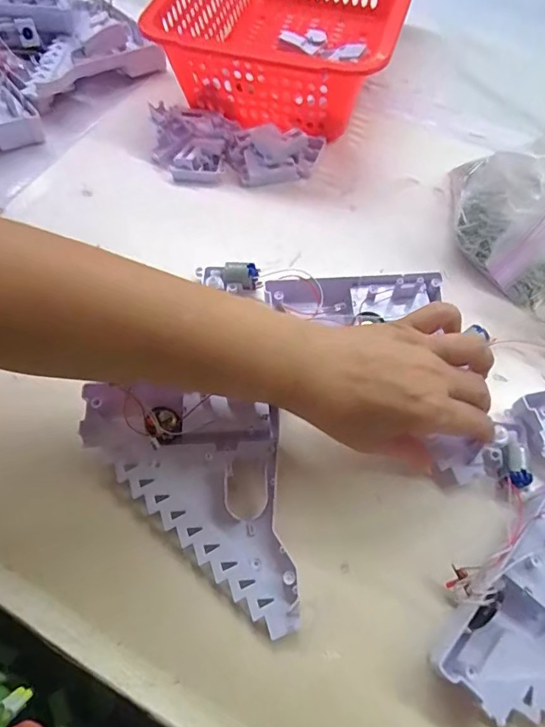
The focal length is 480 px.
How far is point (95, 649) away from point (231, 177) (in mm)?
393

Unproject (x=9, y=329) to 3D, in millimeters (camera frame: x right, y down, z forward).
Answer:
(-128, -15, 235)

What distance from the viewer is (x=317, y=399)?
26.7cm

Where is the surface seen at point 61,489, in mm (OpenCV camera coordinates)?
(-141, 86, 318)

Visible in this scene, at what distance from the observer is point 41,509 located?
1.031 ft

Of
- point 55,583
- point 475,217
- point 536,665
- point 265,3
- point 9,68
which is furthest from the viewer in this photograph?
point 265,3

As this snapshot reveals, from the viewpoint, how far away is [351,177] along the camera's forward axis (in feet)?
1.538

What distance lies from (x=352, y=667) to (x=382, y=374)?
0.169m

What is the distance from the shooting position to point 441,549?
0.302 metres

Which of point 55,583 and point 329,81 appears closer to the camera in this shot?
point 55,583

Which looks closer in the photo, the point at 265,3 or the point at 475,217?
the point at 475,217

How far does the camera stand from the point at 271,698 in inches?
10.32

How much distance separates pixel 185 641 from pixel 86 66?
54.1cm

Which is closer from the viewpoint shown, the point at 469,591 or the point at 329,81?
the point at 469,591

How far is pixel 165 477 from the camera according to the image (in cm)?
31.0

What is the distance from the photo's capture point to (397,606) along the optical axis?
0.942 ft

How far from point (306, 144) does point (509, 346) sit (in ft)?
0.893

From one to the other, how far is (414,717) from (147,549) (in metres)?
0.180

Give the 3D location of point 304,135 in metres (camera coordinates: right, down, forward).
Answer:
(0.032, -0.218, 0.476)

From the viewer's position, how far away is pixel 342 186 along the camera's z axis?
464 mm

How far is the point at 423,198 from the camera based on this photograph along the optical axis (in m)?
0.454

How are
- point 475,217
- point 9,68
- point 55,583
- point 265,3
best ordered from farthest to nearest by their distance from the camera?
point 265,3
point 9,68
point 475,217
point 55,583

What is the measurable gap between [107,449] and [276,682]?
6.93 inches
